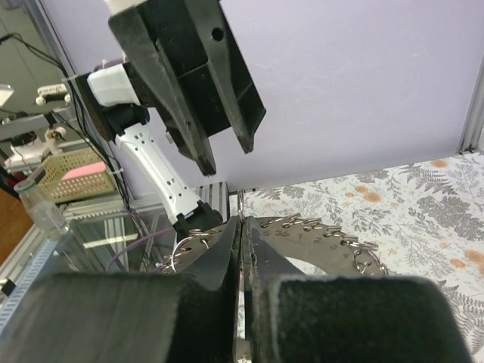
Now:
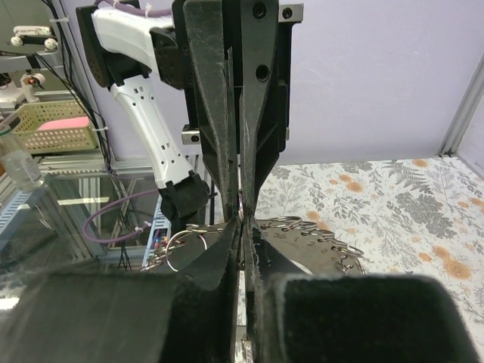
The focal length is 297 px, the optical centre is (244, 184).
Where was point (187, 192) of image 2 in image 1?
[200, 222]
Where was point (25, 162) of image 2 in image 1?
[50, 211]
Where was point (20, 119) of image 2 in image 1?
[46, 171]
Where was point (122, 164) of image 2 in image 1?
[140, 202]
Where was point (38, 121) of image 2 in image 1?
[62, 171]
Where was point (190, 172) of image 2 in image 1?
[199, 201]
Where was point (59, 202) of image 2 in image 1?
[85, 245]
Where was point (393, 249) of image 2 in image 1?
[421, 258]
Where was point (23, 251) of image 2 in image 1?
hidden
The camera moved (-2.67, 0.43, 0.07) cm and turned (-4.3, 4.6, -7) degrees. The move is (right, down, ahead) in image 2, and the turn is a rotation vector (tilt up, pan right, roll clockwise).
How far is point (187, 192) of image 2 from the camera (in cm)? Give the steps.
Match in image 1: (200, 222)
Lens distortion: small
Without the rotation = (200, 222) rotated by (4.3, -4.6, 7) degrees = (173, 193)
Parallax in x = 173 - 187 = -14 px
Pixels from centre = 173 - 244 = -71 px
Depth = (focal length * move right - pixels from centre * move ahead) / parallax = (297 * (-2.67) - (-71) * 0.07) / (-14) = (-792.99 - (-4.97)) / (-14) = -788.02 / (-14) = 56.3 cm
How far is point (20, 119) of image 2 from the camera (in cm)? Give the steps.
Match in image 1: (46, 171)
Lens distortion: small
Without the rotation = (46, 171) rotated by (4.3, -4.6, 7) degrees = (12, 120)
Parallax in x = 12 - 20 = -8 px, too small to triangulate
Depth by eye ~ 98.0 cm
